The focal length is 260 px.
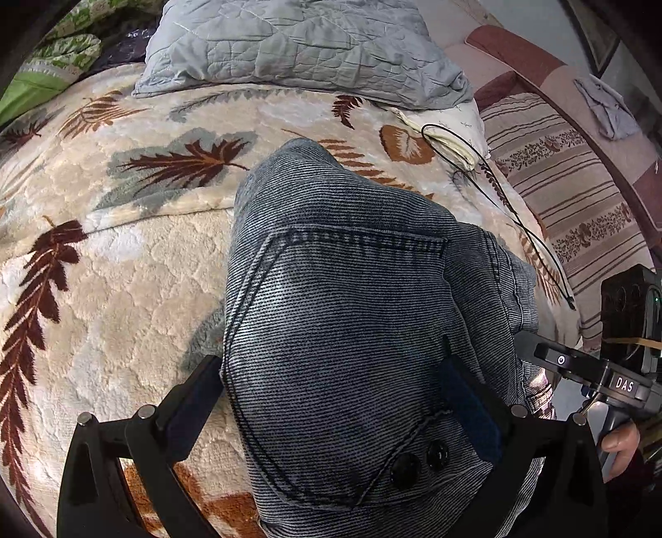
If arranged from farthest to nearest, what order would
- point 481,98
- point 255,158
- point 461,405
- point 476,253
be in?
point 481,98 > point 255,158 > point 476,253 > point 461,405

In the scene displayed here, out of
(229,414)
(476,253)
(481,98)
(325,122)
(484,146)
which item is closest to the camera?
(229,414)

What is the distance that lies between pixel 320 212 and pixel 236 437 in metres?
0.109

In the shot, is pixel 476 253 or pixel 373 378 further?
pixel 476 253

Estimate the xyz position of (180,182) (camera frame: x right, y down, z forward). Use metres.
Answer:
(-0.116, -0.079, 0.160)

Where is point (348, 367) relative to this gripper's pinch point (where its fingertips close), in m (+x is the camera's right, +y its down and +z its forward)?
(0.007, -0.005, -0.043)

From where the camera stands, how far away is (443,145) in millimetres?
421

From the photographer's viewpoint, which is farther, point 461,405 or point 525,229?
point 525,229

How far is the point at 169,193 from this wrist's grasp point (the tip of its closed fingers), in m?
0.149

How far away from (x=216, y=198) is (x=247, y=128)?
13.6 cm

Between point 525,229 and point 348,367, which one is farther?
point 525,229

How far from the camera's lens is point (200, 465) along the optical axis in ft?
0.274

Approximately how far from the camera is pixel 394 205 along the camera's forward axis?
0.366 feet

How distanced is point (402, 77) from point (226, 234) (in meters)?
0.442

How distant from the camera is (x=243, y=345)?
8.2cm

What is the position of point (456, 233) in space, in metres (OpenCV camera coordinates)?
(0.074, -0.030, 0.133)

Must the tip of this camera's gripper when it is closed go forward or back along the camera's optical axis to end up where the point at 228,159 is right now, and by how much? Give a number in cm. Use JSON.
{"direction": "forward", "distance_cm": 6.2}

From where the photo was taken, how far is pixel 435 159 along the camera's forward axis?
0.364 metres

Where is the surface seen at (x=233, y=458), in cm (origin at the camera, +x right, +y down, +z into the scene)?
(-4.4, 8.0, 9.1)

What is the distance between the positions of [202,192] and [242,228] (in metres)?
0.080

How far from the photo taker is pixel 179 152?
17.8 cm

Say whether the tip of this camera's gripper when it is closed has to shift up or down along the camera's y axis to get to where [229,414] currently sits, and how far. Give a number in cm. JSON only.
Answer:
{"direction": "down", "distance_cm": 2.7}

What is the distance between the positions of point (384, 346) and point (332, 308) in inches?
1.04

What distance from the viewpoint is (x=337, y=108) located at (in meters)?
0.342

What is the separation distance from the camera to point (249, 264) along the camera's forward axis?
92 millimetres

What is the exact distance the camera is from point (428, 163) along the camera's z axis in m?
0.351

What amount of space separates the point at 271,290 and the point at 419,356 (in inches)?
2.63
